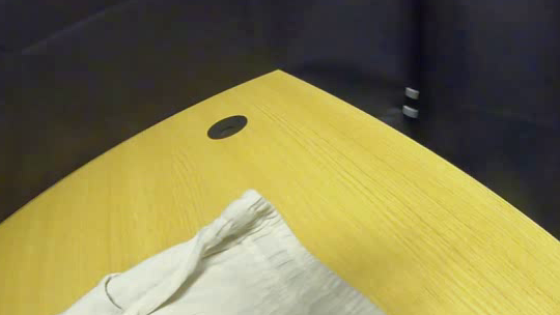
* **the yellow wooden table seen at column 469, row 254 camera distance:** 21cm
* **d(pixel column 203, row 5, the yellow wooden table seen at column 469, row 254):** 53cm
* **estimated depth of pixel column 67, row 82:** 46cm
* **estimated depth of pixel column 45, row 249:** 37cm
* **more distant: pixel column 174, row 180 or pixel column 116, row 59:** Pixel column 116, row 59
